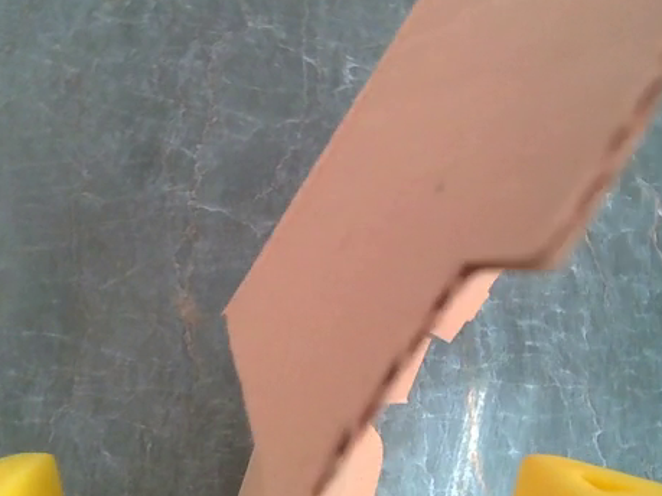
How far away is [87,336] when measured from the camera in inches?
10.63

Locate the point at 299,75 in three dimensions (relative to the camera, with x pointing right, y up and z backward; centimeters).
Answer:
(-2.2, 11.5, -38.3)

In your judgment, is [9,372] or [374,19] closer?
[9,372]

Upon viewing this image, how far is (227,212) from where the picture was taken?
12.76 inches

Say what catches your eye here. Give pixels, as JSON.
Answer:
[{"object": "sheet", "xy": [459, 169]}]

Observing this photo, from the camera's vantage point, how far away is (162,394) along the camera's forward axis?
0.271 meters

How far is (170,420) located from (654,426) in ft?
0.968

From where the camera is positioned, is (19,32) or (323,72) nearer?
(19,32)

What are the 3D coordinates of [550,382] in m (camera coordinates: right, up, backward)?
(0.132, -0.082, -0.351)

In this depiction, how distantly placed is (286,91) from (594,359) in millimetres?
261

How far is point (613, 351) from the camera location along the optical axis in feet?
1.239

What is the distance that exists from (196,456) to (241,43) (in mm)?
262

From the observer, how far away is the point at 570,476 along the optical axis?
0.084 m

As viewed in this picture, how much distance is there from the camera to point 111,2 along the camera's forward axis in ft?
1.170

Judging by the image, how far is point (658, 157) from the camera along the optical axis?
0.471 metres

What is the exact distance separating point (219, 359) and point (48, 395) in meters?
0.084

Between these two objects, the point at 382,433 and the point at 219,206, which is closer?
the point at 382,433

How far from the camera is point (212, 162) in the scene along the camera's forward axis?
33.4 centimetres
